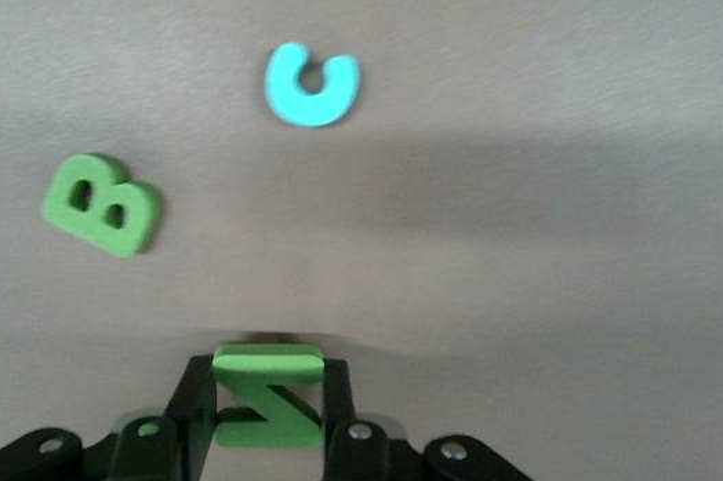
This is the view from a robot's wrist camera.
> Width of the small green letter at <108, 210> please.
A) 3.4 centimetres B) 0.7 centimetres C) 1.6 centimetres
A
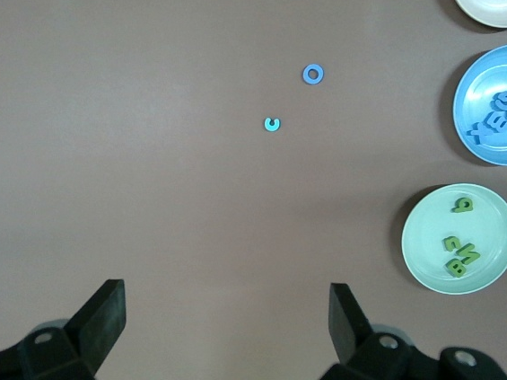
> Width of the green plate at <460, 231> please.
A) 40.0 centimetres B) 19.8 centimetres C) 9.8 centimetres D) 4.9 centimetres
B
